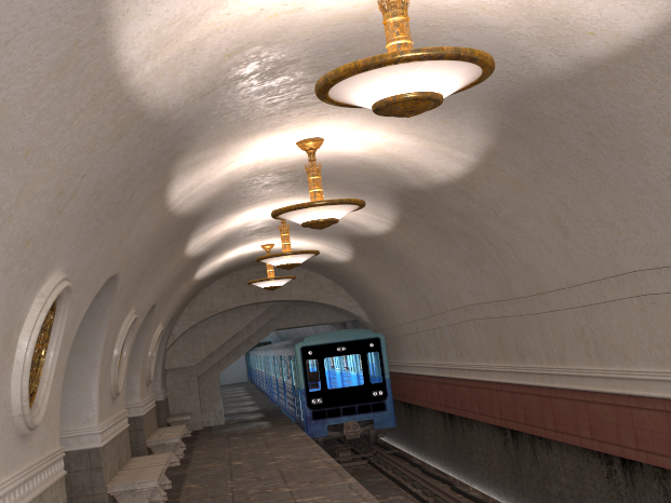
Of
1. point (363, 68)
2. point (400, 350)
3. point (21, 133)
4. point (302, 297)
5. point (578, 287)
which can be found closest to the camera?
point (21, 133)

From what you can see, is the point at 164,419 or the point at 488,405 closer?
the point at 488,405

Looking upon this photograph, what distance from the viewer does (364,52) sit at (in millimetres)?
7258

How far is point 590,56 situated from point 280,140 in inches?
157

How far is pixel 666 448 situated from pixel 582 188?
2.62 metres

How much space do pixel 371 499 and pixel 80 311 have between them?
4331 millimetres

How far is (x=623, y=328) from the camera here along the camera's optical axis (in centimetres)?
965

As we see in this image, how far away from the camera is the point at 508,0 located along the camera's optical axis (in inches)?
242

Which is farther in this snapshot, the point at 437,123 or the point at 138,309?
the point at 138,309

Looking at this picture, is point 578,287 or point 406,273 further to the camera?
point 406,273

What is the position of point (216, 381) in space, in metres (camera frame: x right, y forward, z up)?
(-3.27, 26.37, -3.58)

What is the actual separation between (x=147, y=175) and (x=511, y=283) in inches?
236

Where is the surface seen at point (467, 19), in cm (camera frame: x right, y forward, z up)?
(90, 656, 159)

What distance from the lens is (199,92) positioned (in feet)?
22.3

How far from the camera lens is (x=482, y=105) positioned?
8308 mm

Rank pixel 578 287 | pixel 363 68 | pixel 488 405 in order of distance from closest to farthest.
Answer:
pixel 363 68 < pixel 578 287 < pixel 488 405

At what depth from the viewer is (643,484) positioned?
32.8 ft

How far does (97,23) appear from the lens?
14.5ft

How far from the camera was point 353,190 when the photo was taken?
43.3 feet

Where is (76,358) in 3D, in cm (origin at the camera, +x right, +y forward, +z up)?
(-307, 1132, -127)

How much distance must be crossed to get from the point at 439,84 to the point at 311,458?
1173 cm

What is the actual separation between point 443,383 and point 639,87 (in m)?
12.0

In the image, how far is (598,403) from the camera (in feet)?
35.1
